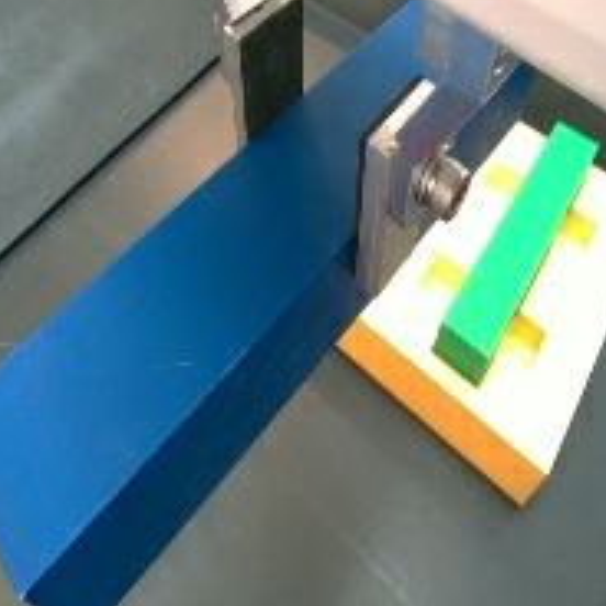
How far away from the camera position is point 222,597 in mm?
355

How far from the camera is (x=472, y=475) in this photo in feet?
1.293

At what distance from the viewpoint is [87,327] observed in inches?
4.43

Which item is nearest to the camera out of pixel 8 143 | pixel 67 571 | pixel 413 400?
pixel 67 571

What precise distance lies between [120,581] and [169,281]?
0.170 ft

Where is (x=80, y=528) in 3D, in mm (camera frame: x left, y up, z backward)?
(41, -31, -93)

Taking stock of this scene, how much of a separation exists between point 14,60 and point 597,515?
58.9 centimetres

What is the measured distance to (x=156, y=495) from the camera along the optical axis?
0.108 metres

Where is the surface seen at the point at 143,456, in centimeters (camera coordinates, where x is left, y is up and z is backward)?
(3.1, -2.3, -10.0)

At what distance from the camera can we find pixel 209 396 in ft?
0.355

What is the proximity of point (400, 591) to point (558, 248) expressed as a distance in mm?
239

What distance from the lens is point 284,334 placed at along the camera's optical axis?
122 mm

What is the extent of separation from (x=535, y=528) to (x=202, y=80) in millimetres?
484

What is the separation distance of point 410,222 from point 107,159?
498mm

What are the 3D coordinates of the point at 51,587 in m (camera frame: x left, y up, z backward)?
(0.047, -0.040, -0.094)

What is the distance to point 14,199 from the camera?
1.603 ft

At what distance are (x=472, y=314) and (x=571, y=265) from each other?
0.373 feet

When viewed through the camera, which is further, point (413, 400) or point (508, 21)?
point (413, 400)

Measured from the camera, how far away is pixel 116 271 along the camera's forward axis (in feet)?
0.393

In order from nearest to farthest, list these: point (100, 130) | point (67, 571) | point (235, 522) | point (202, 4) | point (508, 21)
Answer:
1. point (508, 21)
2. point (67, 571)
3. point (235, 522)
4. point (100, 130)
5. point (202, 4)

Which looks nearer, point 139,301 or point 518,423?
point 139,301

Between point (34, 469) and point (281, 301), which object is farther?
point (281, 301)

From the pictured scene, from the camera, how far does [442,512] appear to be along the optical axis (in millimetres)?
382
